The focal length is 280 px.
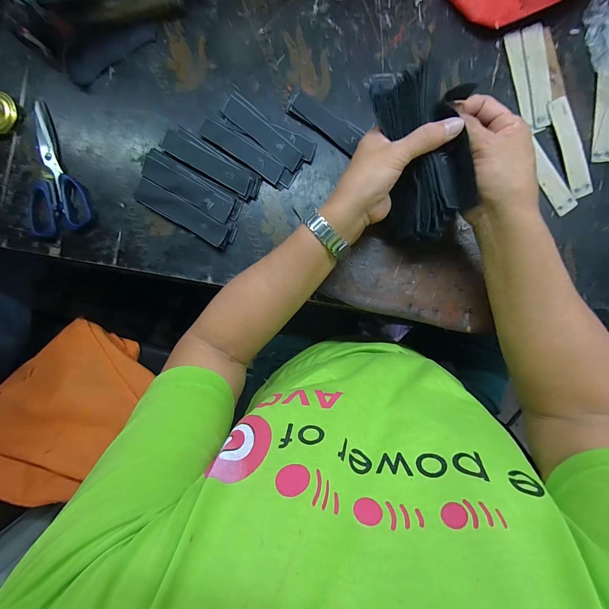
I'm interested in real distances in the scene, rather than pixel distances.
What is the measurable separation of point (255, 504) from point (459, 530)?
0.399 ft

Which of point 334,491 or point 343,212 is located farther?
point 343,212

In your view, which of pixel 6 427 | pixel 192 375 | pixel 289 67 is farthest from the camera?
pixel 6 427

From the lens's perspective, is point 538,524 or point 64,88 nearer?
point 538,524

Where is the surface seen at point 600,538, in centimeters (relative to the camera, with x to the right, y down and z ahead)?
(17.8, 14.0, 16.6)

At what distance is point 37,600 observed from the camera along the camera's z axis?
0.432 ft

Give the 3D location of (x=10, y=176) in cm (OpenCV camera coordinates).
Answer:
(-40.7, -17.7, 38.2)

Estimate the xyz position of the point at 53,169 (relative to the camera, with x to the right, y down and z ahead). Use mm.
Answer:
(-335, -180, 369)

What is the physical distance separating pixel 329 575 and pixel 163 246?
374mm

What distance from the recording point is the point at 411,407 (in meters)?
0.246

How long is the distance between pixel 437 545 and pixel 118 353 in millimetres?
617

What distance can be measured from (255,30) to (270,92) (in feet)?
0.287

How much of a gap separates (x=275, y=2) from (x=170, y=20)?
0.142 meters

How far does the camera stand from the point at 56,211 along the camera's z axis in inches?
14.38

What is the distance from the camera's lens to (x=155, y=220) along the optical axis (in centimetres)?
36.6

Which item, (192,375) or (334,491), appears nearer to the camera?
(334,491)

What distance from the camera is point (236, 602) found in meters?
0.129

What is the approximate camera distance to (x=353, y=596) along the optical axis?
14.0 cm

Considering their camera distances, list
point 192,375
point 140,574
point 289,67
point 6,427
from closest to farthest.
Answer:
point 140,574, point 192,375, point 289,67, point 6,427

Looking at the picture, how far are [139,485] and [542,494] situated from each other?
26.1 cm

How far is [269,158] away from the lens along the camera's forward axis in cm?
35.1

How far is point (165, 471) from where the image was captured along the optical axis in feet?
0.618

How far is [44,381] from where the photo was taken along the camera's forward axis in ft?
1.704
